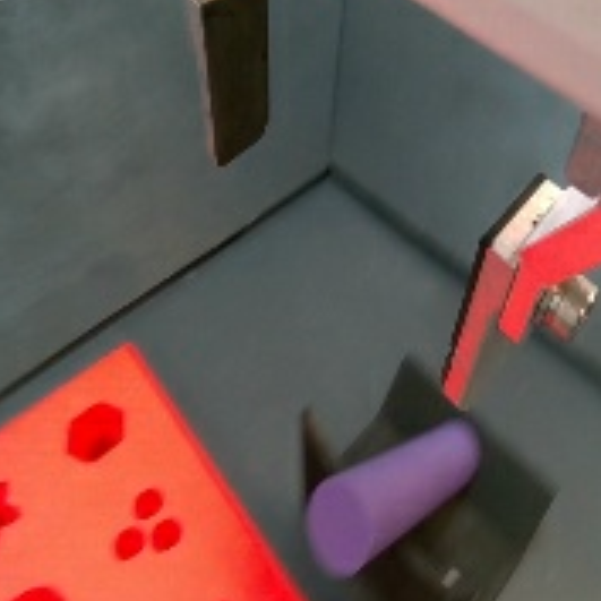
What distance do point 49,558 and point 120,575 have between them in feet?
0.136

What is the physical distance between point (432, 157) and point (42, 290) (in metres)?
0.356

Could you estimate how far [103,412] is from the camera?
1.142 feet

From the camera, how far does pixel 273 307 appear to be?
467 mm

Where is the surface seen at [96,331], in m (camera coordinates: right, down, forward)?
(-0.173, 0.020, 0.451)

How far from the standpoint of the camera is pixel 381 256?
504mm

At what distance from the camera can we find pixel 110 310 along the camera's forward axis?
0.452 m

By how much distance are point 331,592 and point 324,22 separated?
44.4cm

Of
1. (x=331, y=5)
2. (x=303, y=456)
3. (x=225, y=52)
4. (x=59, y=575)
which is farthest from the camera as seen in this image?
(x=331, y=5)

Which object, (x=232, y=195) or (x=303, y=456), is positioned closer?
(x=303, y=456)

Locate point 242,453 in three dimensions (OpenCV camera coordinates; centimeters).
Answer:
(-4.2, 8.3, 38.1)

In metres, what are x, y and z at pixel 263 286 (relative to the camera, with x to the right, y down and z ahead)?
(-0.034, -0.009, 0.483)

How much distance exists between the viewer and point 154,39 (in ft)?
1.609

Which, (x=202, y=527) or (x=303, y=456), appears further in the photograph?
(x=303, y=456)

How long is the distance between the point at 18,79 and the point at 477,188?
0.392 m

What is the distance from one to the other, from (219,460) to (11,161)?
24.4cm

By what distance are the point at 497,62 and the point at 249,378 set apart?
0.311 m

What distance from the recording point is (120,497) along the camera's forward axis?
12.01 inches

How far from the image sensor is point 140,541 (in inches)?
11.78

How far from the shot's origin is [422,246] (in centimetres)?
50.9

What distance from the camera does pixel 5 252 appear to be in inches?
16.43

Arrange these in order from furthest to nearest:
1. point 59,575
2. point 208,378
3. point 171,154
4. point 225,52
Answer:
1. point 171,154
2. point 208,378
3. point 59,575
4. point 225,52
